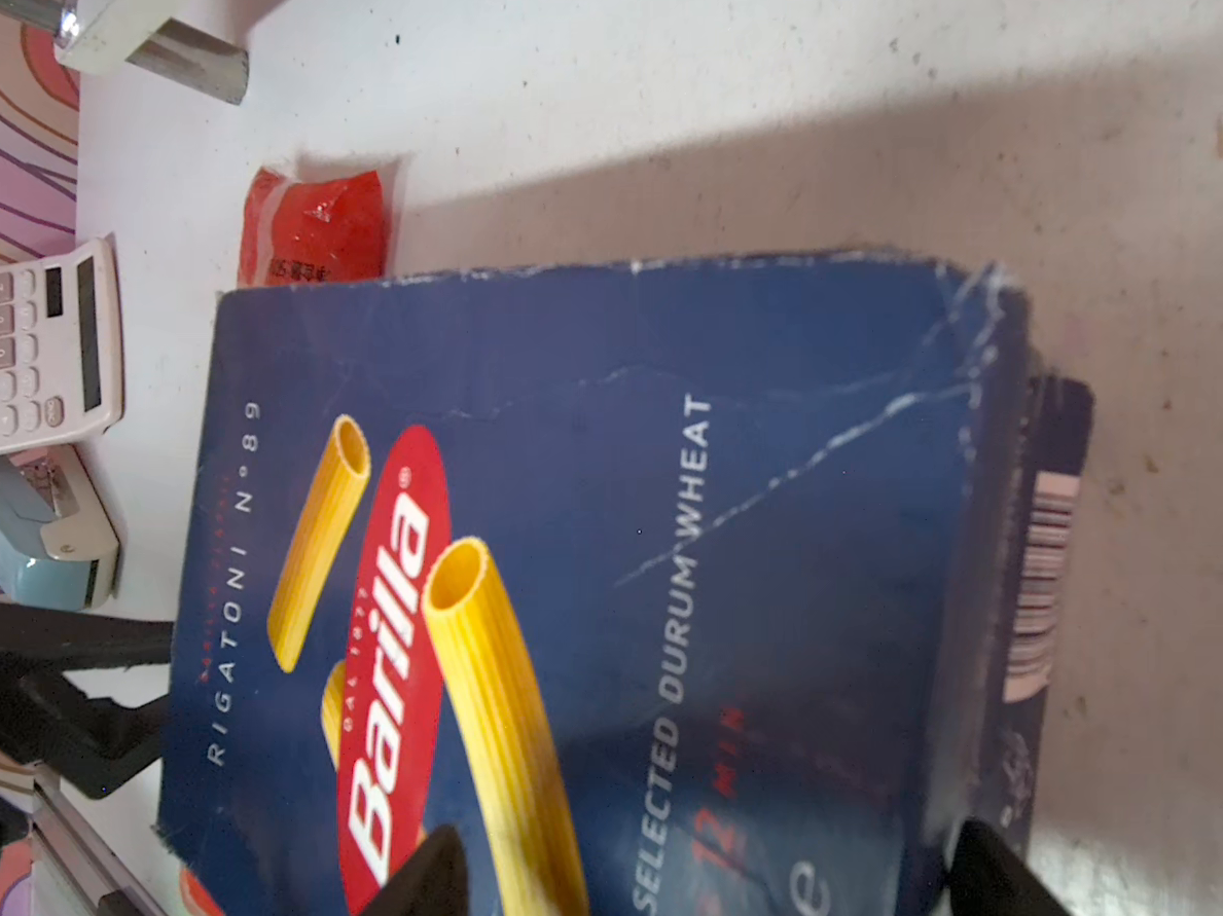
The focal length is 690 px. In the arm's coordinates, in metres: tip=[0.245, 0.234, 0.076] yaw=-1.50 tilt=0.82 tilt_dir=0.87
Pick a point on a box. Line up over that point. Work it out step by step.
Box: pixel (725, 450)
Going straight down, the gripper lands at: (688, 861)
Error right in the picture ≈ 0.012 m
Error up in the picture ≈ 0.051 m
Picture right, in the arm's axes = (cos(yaw), sin(yaw)) = (cos(-1.50), sin(-1.50)) = (0.071, -0.997)
Picture up, in the arm's axes = (-sin(yaw), cos(yaw)) = (0.997, 0.071)
Move = error right × picture right + error up × picture up = 0.012 × (0.071, -0.997) + 0.051 × (0.997, 0.071) = (0.052, -0.008) m
Goal = tip + move = (0.245, 0.234) + (0.052, -0.008) = (0.297, 0.226) m
Length of the move = √(0.052² + (-0.008)²) = 0.053 m
Lined up before the move (within 0.02 m)? 0.053 ≥ 0.02, so no
